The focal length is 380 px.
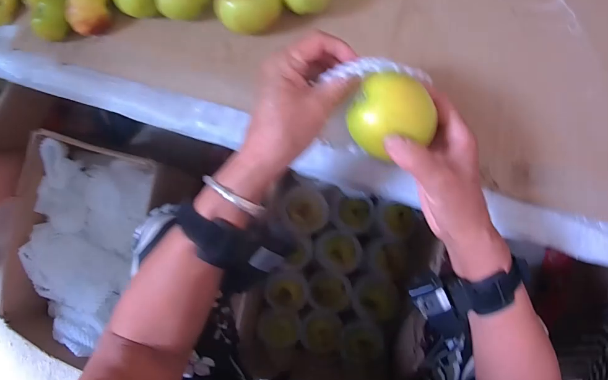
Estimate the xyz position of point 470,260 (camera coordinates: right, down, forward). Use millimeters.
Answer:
(131, 59, 279)

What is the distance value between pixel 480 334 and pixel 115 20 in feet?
1.70

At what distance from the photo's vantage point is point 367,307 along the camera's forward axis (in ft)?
2.20

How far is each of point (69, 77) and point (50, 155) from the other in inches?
9.26

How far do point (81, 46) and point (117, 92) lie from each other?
89mm

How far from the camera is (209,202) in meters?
0.28

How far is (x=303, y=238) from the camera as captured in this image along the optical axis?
0.66 metres

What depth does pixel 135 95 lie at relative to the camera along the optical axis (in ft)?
1.32

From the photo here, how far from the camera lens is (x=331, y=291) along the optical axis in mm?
680

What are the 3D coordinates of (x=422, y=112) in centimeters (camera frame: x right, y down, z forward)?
(8.6, -5.5, 26.2)

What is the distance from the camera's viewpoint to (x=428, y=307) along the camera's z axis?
0.988ft

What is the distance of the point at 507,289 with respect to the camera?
268 millimetres

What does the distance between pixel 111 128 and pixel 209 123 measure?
443 millimetres

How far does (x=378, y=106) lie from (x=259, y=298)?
501 mm

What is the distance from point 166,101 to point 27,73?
0.762ft

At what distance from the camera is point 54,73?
1.322 feet

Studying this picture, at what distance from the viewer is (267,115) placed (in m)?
0.27

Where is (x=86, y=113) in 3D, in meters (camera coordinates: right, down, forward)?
(-0.512, -0.166, 0.774)
